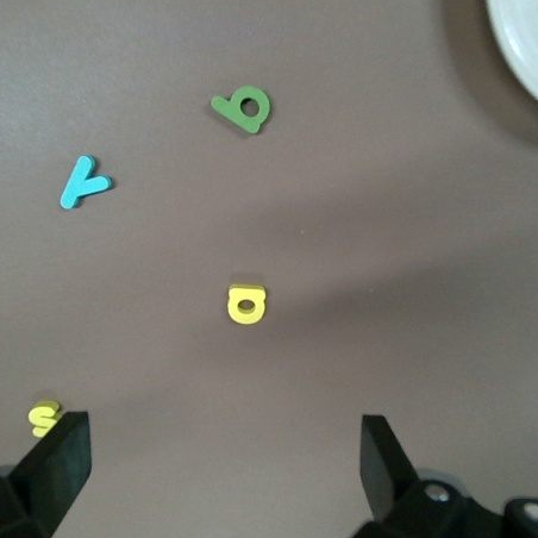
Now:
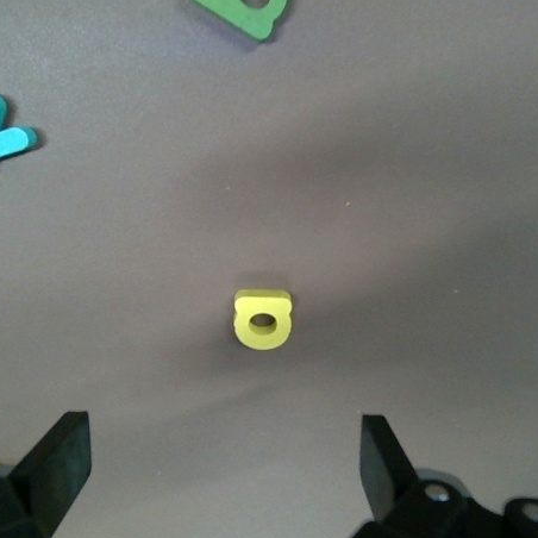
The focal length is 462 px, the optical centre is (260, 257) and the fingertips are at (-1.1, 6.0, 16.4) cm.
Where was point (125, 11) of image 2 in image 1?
[172, 112]
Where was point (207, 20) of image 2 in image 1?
[221, 121]
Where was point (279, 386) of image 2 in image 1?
[255, 349]
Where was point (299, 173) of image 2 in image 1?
[273, 212]
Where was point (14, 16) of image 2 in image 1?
[105, 111]
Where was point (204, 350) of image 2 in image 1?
[206, 323]
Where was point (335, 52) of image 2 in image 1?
[296, 142]
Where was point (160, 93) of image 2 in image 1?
[189, 160]
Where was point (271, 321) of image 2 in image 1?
[251, 304]
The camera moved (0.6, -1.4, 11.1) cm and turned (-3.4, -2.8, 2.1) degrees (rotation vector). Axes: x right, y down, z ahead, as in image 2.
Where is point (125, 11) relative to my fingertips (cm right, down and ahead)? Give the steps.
Match in image 1: (172, 112)
Lens distortion: small
Corrected for the turn = (172, 112) rotated by (3.4, 2.8, -2.1) degrees = (188, 86)
Disparity in y = 86 - 11 = 75 px
Pixels from centre = 86 - 257 = -171 px
Depth = (focal length * move down - pixels from centre * move ahead) / disparity = (462 * (-1.4) - (-171) * 11.1) / 75 = (-646.8 - (-1898.1)) / 75 = 1251.3 / 75 = 16.7 cm
Right of the camera = (x - centre x) * depth / focal length = (125 - 260) * 16.7 / 462 = -4.9 cm
Down from the camera = (y - centre y) * depth / focal length = (11 - 257) * 16.7 / 462 = -8.9 cm
From the fingertips = (right, down, depth) - fingertips = (-4.9, -8.9, 16.7) - (-1.1, 6.0, 16.4) = (-3.8, -14.9, 0.3) cm
Between the fingers? no
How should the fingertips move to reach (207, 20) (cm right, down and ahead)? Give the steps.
Match in image 1: (221, 121)
Lens distortion: small
Corrected for the turn = (221, 121) rotated by (3.4, 2.8, -2.1) degrees = (238, 92)
Disparity in y = 92 - 20 = 72 px
Pixels from centre = 92 - 257 = -165 px
Depth = (focal length * move down - pixels from centre * move ahead) / disparity = (462 * (-1.4) - (-165) * 11.1) / 72 = (-646.8 - (-1831.5)) / 72 = 1184.7 / 72 = 16.5 cm
Right of the camera = (x - centre x) * depth / focal length = (207 - 260) * 16.5 / 462 = -1.9 cm
Down from the camera = (y - centre y) * depth / focal length = (20 - 257) * 16.5 / 462 = -8.5 cm
From the fingertips = (right, down, depth) - fingertips = (-1.9, -8.5, 16.5) - (-1.1, 6.0, 16.4) = (-0.8, -14.5, 0.1) cm
Between the fingers? no
